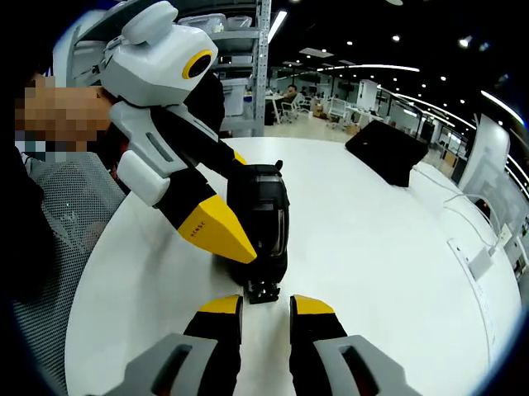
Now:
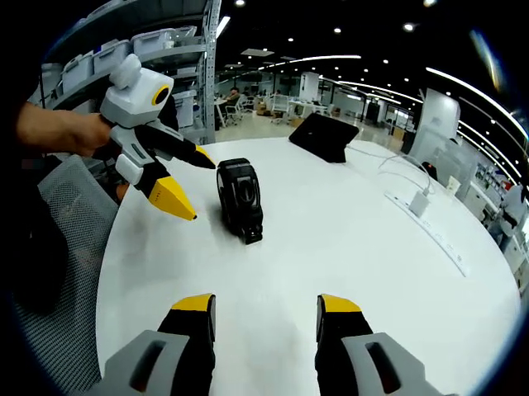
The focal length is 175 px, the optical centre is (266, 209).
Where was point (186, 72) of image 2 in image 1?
[241, 61]
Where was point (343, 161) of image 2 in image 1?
[405, 185]
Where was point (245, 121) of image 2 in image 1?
[301, 121]
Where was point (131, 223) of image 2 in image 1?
[128, 223]
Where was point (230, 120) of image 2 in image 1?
[285, 117]
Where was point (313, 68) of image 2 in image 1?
[372, 77]
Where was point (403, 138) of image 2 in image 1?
[454, 164]
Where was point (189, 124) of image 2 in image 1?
[238, 114]
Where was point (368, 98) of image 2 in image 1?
[423, 116]
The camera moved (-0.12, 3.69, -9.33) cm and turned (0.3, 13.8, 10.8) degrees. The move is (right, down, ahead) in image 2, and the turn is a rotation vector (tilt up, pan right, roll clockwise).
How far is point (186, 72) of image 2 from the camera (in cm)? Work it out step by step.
Same point in image 1: (241, 61)
Lens distortion: too large to triangulate
Depth by eye ≈ 136.0 cm
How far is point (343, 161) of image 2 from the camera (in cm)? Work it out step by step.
Same point in image 1: (405, 185)
Lens distortion: too large to triangulate
Depth by eye ≈ 48.3 cm
